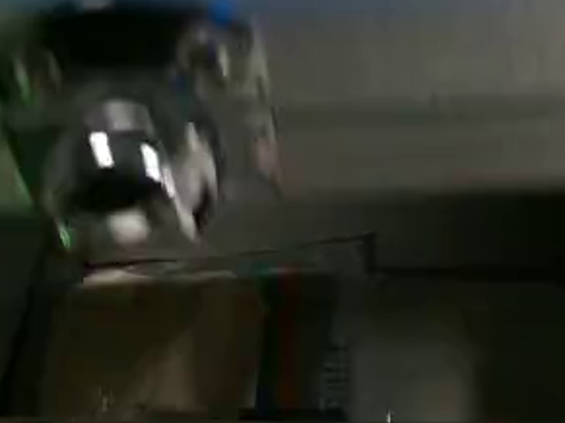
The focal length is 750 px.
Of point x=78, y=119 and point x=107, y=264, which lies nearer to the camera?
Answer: point x=78, y=119
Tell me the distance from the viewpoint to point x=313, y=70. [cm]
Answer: 10.0 centimetres
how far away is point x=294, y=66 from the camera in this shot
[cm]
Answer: 9.9 centimetres
